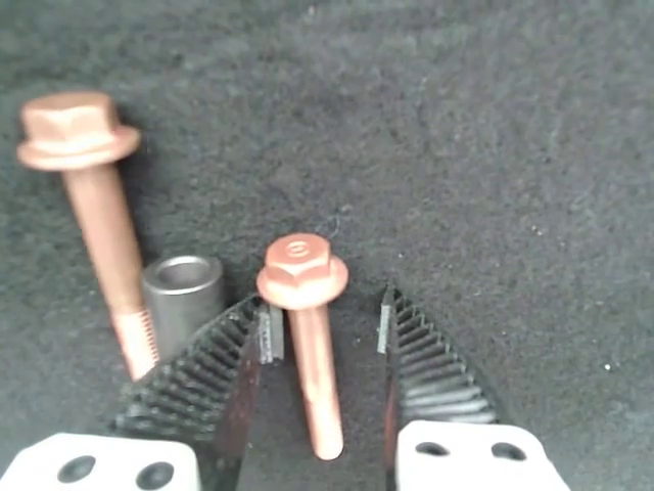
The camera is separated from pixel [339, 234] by 13.8 cm.
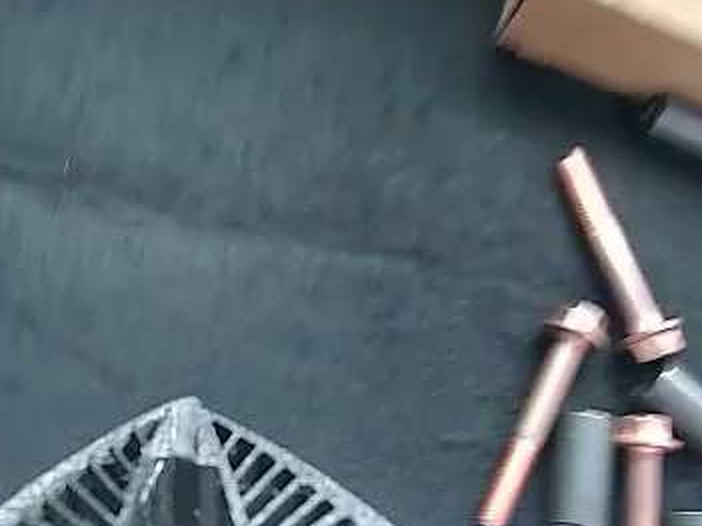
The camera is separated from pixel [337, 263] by 27.1 cm.
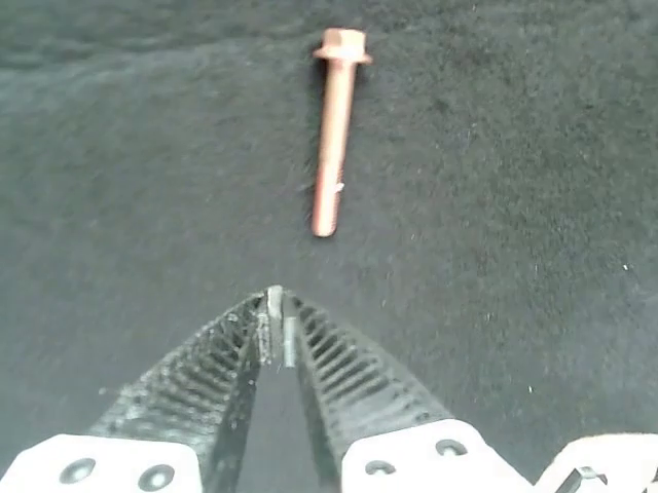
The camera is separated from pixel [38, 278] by 17.2 cm.
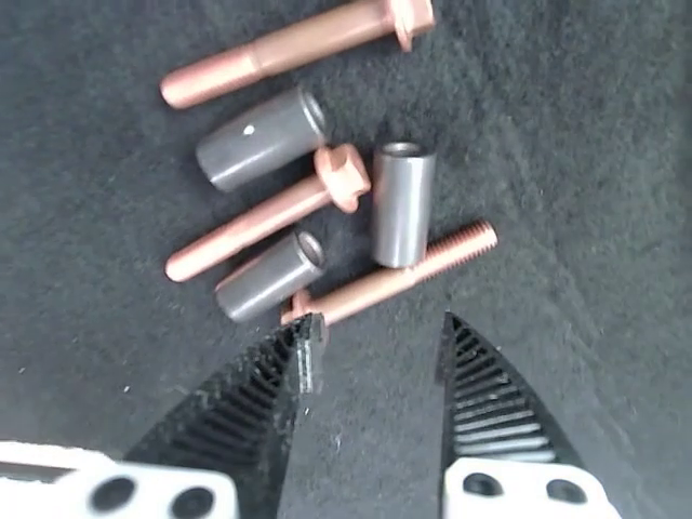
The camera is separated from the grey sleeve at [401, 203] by 15.3 cm.
